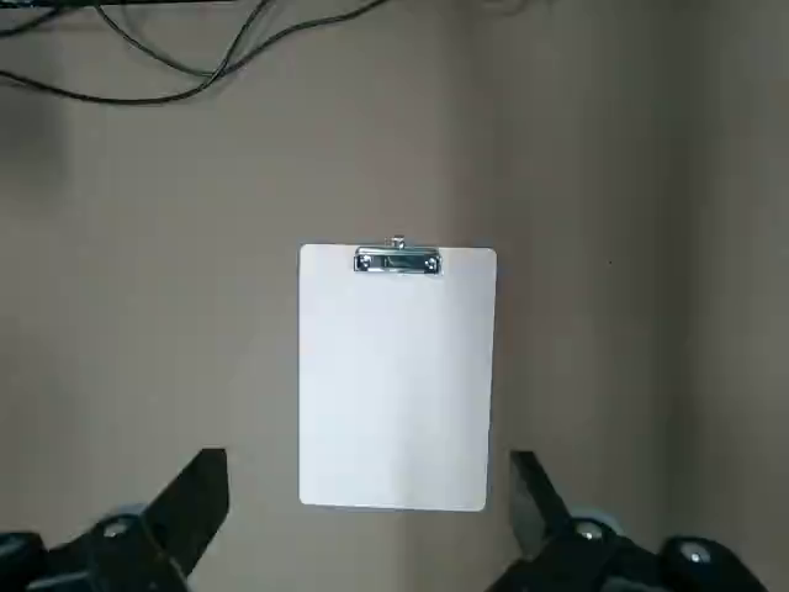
For the fingertips to be even with the sheet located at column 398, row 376, the arm must advance 394 mm.
Taken left-right from the claw, the sheet is located 4 mm to the right.
